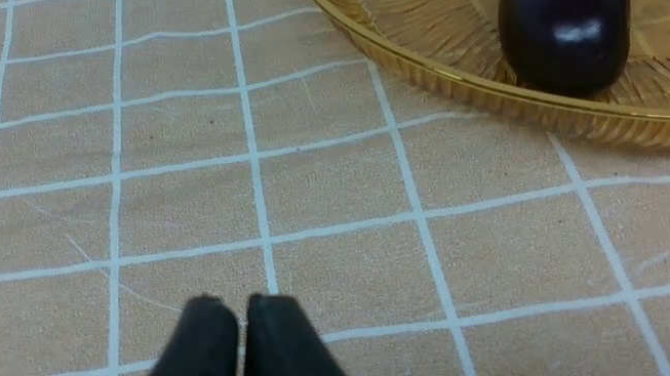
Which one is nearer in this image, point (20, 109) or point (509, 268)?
point (509, 268)

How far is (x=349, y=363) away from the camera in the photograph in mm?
252

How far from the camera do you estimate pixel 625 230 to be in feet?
0.912

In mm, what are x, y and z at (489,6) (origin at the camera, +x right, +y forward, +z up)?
(58, 356, 69)

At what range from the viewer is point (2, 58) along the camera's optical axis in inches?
14.16

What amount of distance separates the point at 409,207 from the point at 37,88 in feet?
0.506

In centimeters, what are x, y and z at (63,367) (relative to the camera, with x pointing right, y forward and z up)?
(-7.6, 25.6, -5.0)

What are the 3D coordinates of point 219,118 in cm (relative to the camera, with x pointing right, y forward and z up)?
(-4.1, 32.5, 2.5)

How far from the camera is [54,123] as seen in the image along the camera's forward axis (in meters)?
0.330

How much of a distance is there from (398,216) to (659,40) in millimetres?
123

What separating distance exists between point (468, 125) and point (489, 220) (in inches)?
1.63

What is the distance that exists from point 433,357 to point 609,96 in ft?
0.390

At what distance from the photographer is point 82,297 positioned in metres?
0.273

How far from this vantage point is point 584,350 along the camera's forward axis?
0.250 meters

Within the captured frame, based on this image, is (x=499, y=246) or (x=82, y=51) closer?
(x=499, y=246)

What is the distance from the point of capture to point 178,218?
0.292 metres

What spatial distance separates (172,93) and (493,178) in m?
0.120

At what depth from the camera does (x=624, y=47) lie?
305 mm

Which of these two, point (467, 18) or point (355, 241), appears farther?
point (467, 18)

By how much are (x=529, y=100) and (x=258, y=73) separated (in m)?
0.108

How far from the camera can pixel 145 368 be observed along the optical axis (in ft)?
0.833
